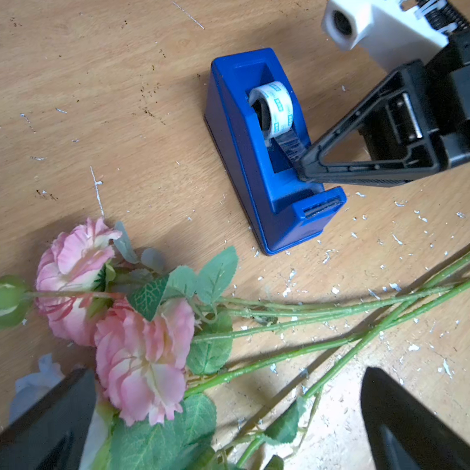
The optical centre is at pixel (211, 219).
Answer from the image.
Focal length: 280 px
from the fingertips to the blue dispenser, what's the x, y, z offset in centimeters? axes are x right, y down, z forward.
1.7, -9.5, 13.7

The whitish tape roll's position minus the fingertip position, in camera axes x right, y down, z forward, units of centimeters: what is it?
4.2, -13.5, 11.1

